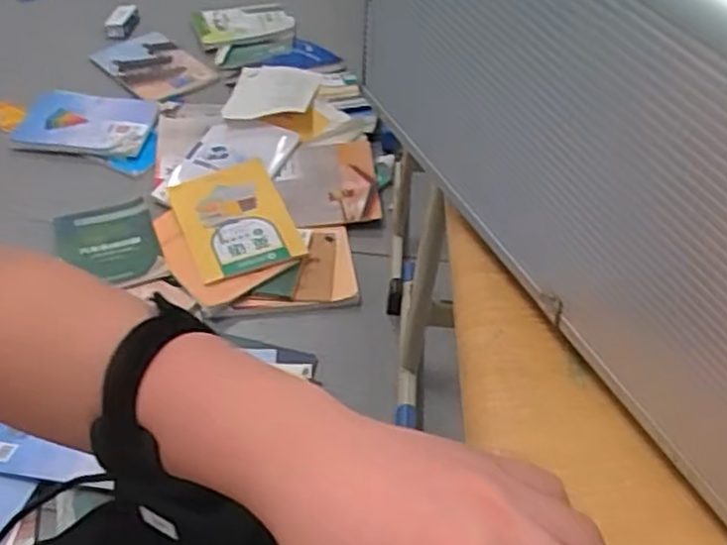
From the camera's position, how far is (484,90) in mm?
716

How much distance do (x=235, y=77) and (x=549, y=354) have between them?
137.4cm

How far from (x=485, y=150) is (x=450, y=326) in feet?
1.126

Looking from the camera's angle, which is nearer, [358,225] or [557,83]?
[557,83]

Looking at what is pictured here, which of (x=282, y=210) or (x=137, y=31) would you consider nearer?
(x=282, y=210)

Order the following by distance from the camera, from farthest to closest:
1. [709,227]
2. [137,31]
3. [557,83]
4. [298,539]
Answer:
[137,31]
[557,83]
[709,227]
[298,539]

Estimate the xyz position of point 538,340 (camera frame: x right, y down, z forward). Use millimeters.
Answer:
(96, 37, 396)

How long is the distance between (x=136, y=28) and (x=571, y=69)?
4.703 ft

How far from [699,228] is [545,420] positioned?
125mm

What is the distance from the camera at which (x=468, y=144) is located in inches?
30.93

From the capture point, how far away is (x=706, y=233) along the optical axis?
1.190 ft

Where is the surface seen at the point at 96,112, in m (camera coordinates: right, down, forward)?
(-0.554, -0.333, 1.494)

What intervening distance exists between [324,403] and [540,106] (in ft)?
1.663

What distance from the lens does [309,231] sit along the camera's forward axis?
137.8cm

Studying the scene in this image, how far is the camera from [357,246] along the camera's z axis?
1395 mm

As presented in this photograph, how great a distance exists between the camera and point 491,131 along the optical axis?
76.7cm

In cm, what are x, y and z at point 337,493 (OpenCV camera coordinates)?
(-0.9, 8.0, 25.8)

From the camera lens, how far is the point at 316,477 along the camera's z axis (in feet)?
0.860

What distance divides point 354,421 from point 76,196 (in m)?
1.270

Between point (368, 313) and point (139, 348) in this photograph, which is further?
point (368, 313)

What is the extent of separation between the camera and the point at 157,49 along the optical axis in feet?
5.469

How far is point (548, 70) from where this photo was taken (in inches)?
26.10

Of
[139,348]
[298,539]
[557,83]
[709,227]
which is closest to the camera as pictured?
[298,539]
